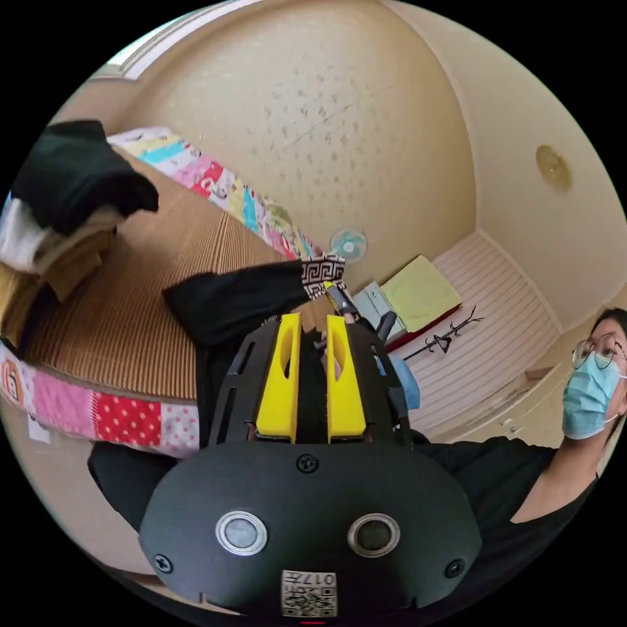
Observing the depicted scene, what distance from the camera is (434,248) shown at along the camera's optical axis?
7.718 feet

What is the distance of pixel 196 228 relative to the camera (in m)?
0.47

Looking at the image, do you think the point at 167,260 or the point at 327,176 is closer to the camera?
the point at 167,260

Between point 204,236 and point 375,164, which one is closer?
point 204,236

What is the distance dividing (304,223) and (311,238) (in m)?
0.18

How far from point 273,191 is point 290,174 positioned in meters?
0.20

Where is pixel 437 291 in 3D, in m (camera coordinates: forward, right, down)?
(2.141, 1.620, -0.385)

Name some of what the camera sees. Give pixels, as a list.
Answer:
- round fitting (552, 166)
- ribbed brown mat (150, 274)

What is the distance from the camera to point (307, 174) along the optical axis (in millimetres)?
1246

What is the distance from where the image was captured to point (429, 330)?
7.554 ft

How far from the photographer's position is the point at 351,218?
5.553ft

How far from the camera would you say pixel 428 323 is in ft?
7.02

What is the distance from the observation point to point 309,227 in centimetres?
165.0

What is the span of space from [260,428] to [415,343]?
2.69m

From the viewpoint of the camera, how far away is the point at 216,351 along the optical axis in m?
0.32

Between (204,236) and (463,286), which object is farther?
(463,286)

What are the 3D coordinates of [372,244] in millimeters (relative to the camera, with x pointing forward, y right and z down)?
(2029, 665, -899)

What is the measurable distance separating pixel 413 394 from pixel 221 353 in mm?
855
